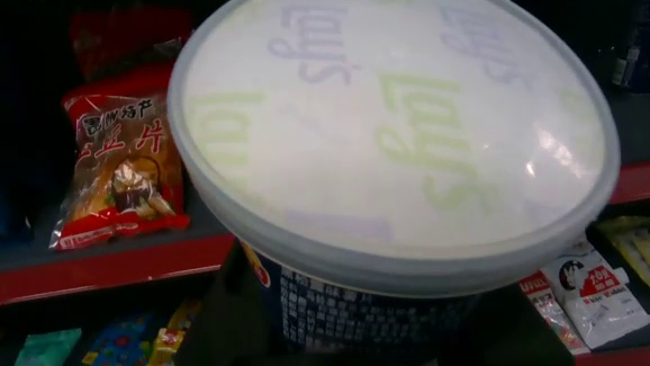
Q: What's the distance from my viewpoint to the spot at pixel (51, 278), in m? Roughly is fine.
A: 0.44 m.
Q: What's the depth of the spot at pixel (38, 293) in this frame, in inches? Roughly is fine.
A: 17 in.
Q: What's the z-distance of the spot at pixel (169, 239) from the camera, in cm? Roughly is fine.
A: 42 cm.
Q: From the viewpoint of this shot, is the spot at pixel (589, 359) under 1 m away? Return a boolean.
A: True
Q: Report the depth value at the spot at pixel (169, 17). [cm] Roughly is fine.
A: 57 cm.
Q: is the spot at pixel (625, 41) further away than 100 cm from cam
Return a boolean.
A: False
